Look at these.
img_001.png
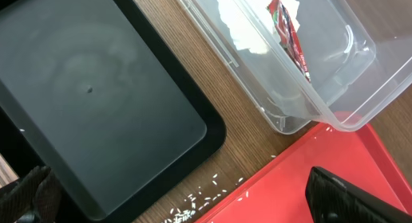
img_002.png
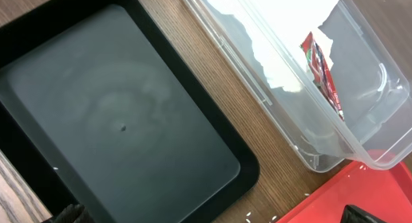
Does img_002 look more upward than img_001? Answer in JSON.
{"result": "yes"}
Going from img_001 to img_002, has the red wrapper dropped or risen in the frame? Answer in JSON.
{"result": "dropped"}
